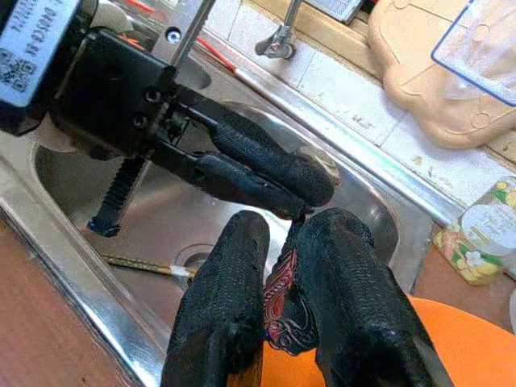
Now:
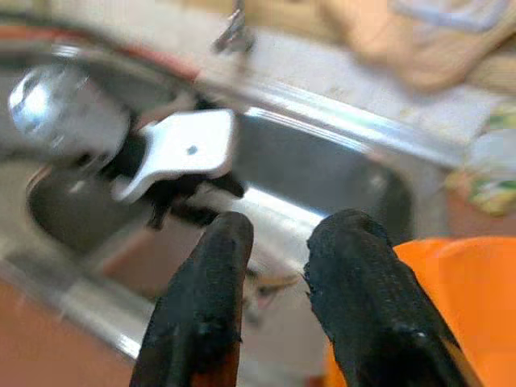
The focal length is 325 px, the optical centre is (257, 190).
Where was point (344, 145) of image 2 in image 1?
[352, 172]
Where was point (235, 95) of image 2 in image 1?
[263, 98]
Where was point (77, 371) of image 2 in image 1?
[32, 304]
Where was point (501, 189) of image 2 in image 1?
[482, 260]
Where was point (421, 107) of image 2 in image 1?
[434, 160]
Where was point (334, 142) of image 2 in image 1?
[341, 169]
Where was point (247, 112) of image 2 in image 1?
[268, 117]
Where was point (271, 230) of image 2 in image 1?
hidden
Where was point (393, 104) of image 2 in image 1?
[409, 149]
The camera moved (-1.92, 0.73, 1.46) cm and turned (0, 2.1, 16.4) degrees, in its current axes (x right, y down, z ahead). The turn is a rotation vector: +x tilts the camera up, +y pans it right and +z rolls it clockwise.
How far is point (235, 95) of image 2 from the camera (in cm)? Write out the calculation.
Match in image 1: (263, 98)
Lens distortion: small
Corrected for the turn = (263, 98) rotated by (0, -2.1, -16.4) degrees = (225, 102)
Disparity in x = 225 - 235 = -10 px
Pixels from centre = 225 - 257 = -32 px
Depth = (focal length * move right - pixels from centre * move ahead) / disparity = (325 * (-1.92) - (-32) * 1.46) / (-10) = (-624 - (-46.72)) / (-10) = -577.28 / (-10) = 57.7 cm
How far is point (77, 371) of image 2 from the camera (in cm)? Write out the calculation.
Match in image 1: (32, 304)
Lens distortion: small
Corrected for the turn = (32, 304) rotated by (0, -2.1, -16.4) degrees = (57, 369)
Disparity in x = 57 - 77 = -20 px
Pixels from centre = 57 - 257 = -200 px
Depth = (focal length * move right - pixels from centre * move ahead) / disparity = (325 * (-1.92) - (-200) * 1.46) / (-20) = (-624 - (-292)) / (-20) = -332 / (-20) = 16.6 cm
